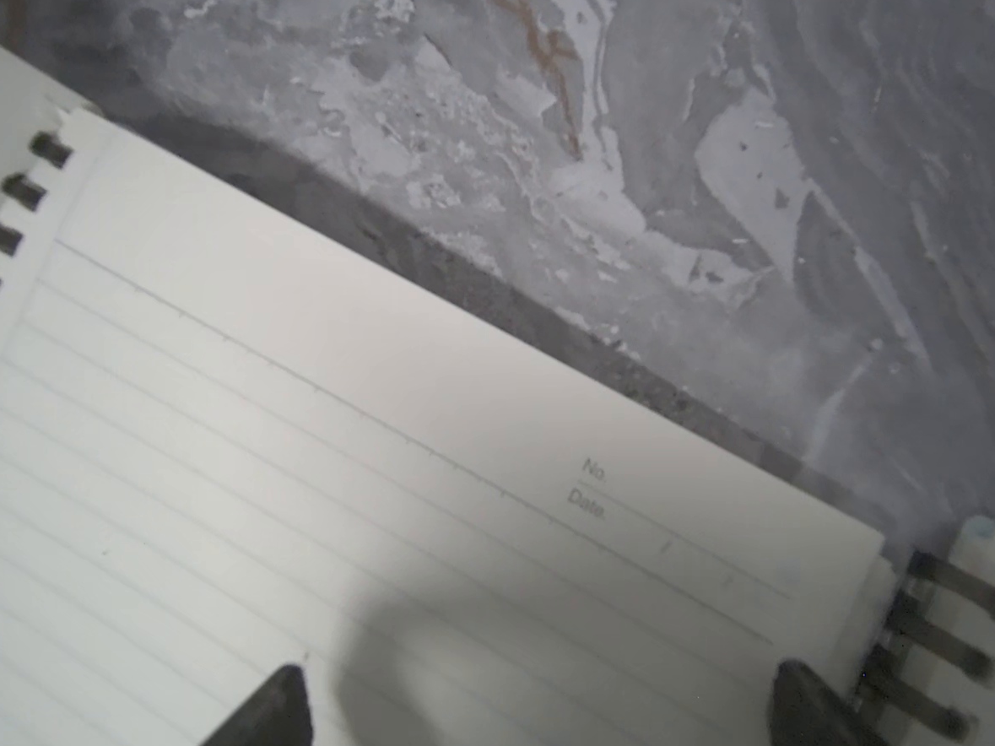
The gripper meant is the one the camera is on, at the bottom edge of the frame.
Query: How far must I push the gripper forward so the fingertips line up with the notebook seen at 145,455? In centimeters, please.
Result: 3.2 centimeters
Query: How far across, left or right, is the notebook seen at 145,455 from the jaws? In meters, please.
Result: Left by 0.081 meters
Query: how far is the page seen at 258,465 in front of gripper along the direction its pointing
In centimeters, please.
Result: 3.0 centimeters
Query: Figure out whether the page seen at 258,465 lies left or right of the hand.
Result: Left
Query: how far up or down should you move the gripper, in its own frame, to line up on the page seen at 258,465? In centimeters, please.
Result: Up by 2.4 centimeters
